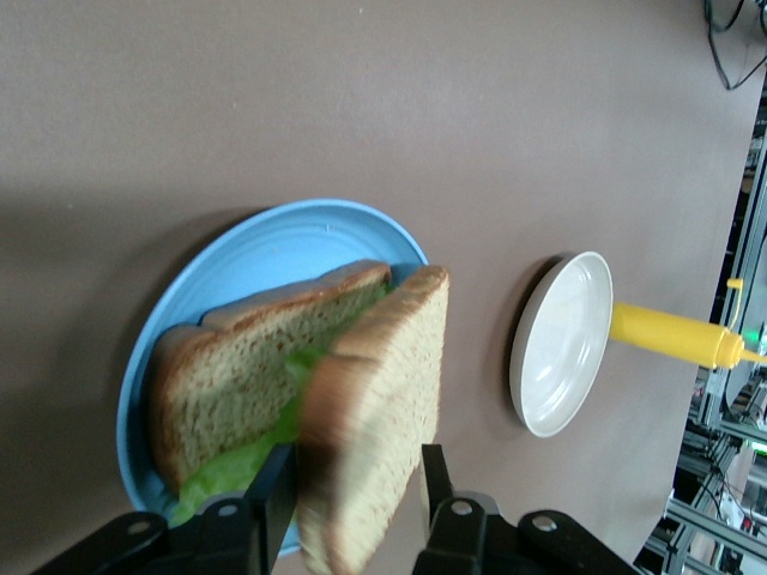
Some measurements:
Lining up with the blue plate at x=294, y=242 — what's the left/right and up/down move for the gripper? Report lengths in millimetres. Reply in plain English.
39 mm to the left and 81 mm up in the gripper's own frame.
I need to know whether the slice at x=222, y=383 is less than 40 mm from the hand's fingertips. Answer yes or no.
No
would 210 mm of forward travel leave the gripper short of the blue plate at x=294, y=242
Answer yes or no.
No
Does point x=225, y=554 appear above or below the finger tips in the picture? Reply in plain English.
Point x=225, y=554 appears below the finger tips in the picture.
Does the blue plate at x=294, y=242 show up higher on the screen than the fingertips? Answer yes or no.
Yes.
